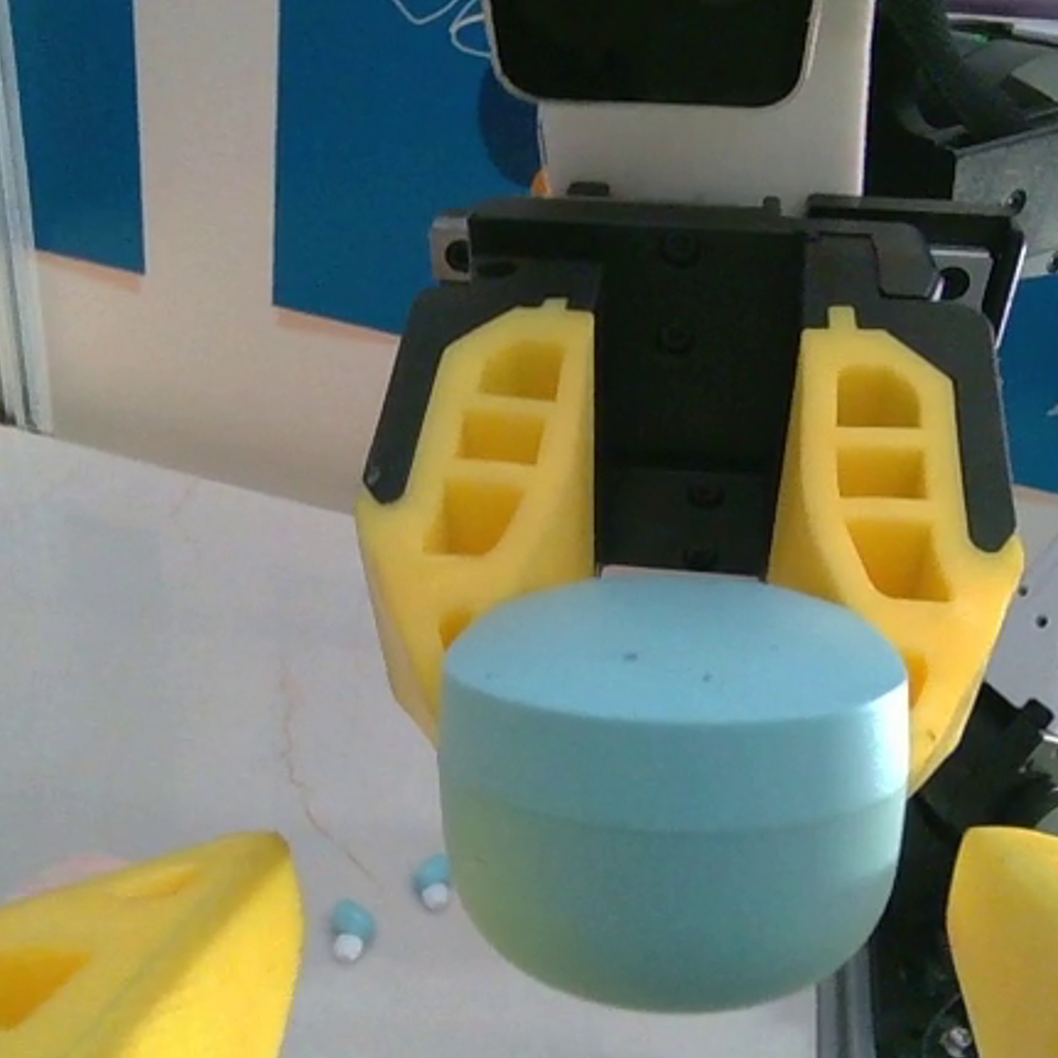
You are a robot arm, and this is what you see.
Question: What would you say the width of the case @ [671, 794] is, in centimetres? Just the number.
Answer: 3.7

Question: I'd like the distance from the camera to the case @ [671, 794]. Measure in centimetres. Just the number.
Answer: 6.7

